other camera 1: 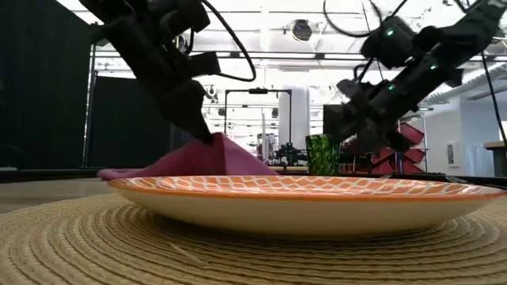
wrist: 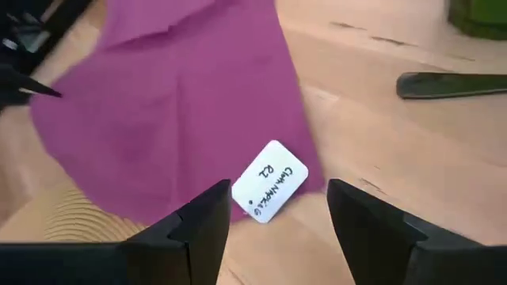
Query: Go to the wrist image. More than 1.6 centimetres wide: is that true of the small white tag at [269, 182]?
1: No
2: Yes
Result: 2
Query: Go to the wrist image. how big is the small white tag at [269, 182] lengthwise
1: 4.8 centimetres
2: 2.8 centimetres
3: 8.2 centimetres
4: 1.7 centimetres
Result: 1
